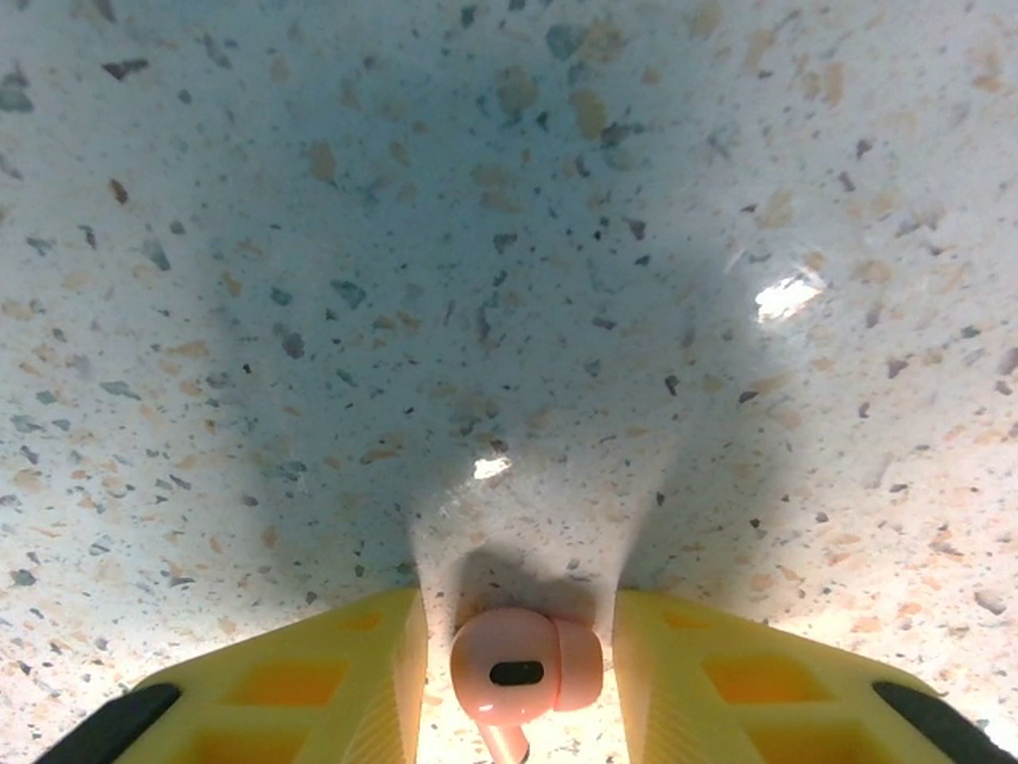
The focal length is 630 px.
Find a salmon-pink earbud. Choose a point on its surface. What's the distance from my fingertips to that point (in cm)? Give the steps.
Where the fingertips would meet: pixel (520, 619), depth ≈ 9.3 cm
Salmon-pink earbud: pixel (525, 664), depth ≈ 8.1 cm
Forward = object depth - fingertip depth = 8.1 - 9.3 = -1.2 cm
Right of the fingertips ≈ 0.0 cm
Down from the fingertips ≈ 0.1 cm
Straight-line distance = √(forward² + right² + down²) = √((-1.2)² + 0.0² + 0.1²) = 1.2 cm
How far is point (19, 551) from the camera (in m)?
0.090
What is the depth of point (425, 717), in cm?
10.6
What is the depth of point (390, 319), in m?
0.069
